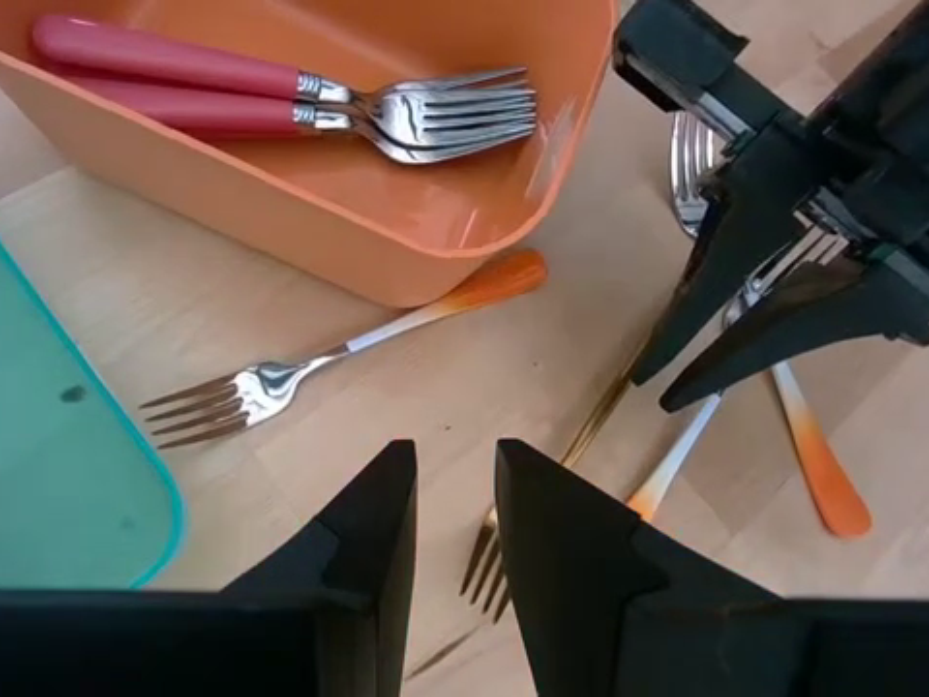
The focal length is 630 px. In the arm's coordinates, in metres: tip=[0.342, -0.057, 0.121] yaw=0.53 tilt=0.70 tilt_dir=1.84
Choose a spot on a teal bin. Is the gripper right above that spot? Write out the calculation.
Teal bin: pixel (60, 483)
Where the gripper would land: (349, 517)
Error right in the image: about -0.102 m
Error up in the image: about 0.010 m
Image right, in the arm's axes = (cos(yaw), sin(yaw)) = (cos(0.53), sin(0.53)) = (0.863, 0.506)
Image up, in the arm's axes = (-sin(yaw), cos(yaw)) = (-0.506, 0.863)
Move = error right * image right + error up * image up = -0.102 * (0.863, 0.506) + 0.010 * (-0.506, 0.863) = (-0.093, -0.043) m
Goal = tip + move = (0.342, -0.057) + (-0.093, -0.043) = (0.249, -0.100) m
Distance to move = sqrt((-0.093)^2 + (-0.043)^2) = 0.102 m
Lined up (within 0.02 m)? 0.102 >= 0.02, so no
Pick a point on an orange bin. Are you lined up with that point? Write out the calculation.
Orange bin: pixel (254, 194)
Where the gripper would land: (349, 517)
Error right in the image: about -0.041 m
Error up in the image: about 0.089 m
Image right, in the arm's axes = (cos(yaw), sin(yaw)) = (cos(0.53), sin(0.53)) = (0.863, 0.506)
Image up, in the arm's axes = (-sin(yaw), cos(yaw)) = (-0.506, 0.863)
Move = error right * image right + error up * image up = -0.041 * (0.863, 0.506) + 0.089 * (-0.506, 0.863) = (-0.080, 0.056) m
Goal = tip + move = (0.342, -0.057) + (-0.080, 0.056) = (0.262, -0.001) m
Distance to move = sqrt((-0.080)^2 + 0.056^2) = 0.098 m
Lined up (within 0.02 m)? 0.098 >= 0.02, so no
